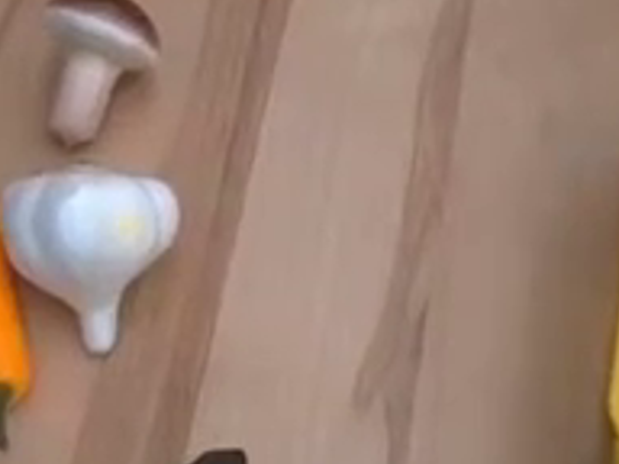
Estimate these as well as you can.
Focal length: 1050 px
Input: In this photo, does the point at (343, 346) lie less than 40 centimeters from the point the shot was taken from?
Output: yes
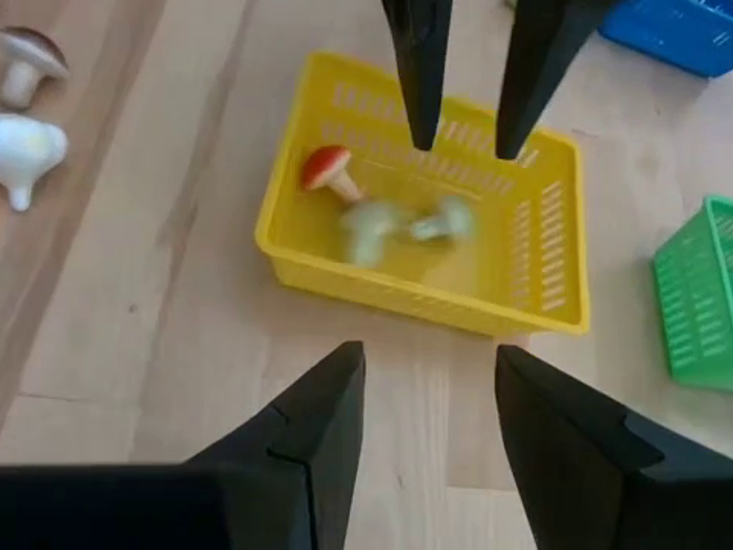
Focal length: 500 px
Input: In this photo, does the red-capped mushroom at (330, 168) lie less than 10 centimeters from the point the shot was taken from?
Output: no
